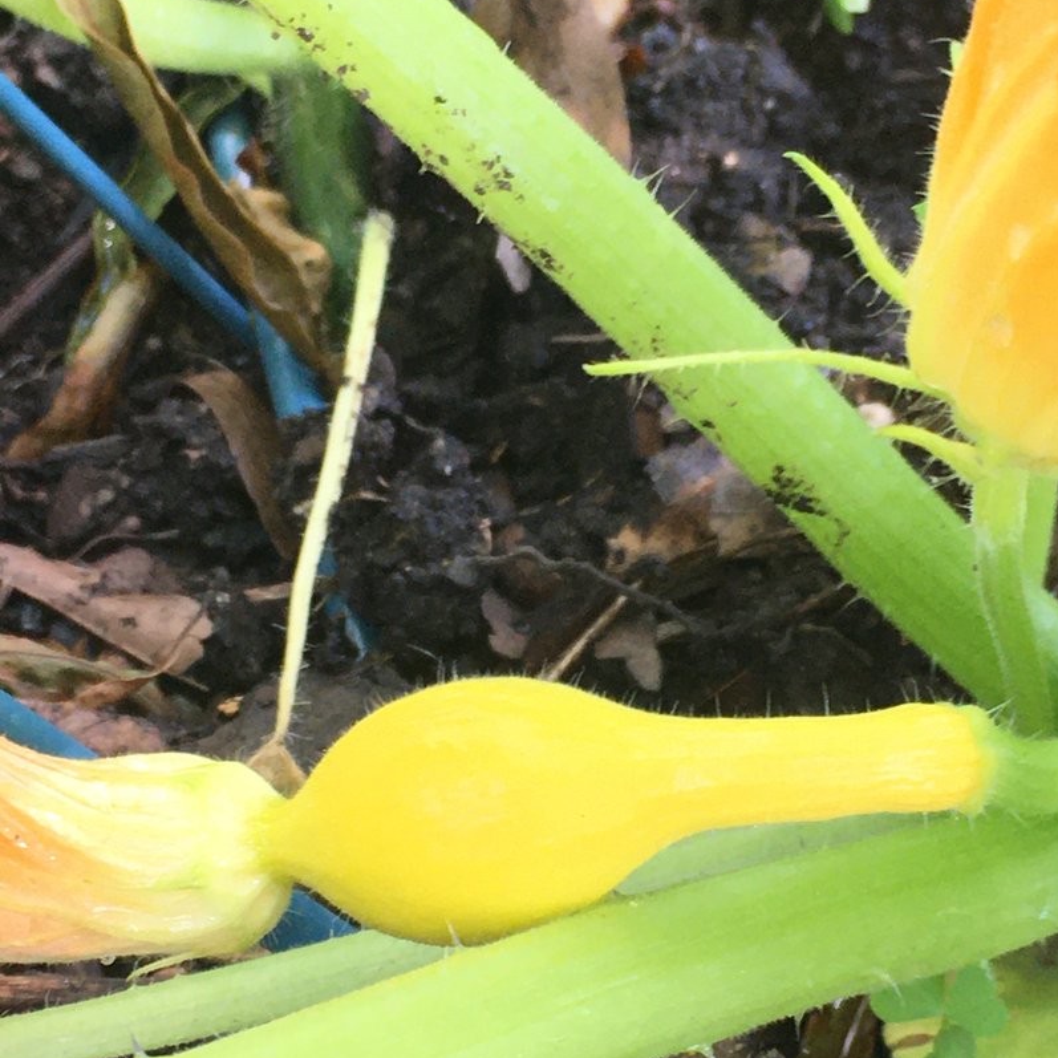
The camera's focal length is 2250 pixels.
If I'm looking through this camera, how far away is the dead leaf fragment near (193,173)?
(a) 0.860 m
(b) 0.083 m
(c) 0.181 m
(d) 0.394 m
d
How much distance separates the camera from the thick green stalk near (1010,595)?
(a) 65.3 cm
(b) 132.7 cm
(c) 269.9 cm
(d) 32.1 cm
d
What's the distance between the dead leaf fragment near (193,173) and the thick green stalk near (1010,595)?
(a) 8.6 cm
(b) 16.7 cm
b
